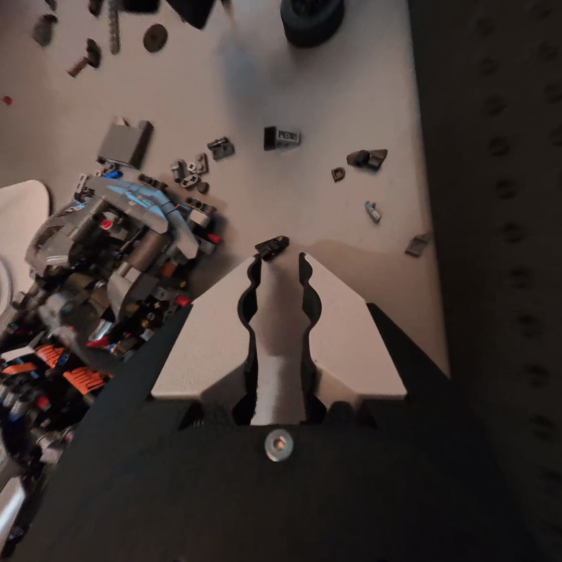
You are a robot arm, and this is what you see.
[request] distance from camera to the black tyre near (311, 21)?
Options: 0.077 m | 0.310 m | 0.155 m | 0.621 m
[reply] 0.155 m
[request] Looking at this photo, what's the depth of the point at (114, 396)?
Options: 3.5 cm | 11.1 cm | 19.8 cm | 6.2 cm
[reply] 6.2 cm
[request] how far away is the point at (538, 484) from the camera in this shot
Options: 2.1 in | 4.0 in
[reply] 4.0 in
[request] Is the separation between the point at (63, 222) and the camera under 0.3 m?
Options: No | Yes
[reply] Yes
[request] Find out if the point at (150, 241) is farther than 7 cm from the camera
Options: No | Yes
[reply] Yes
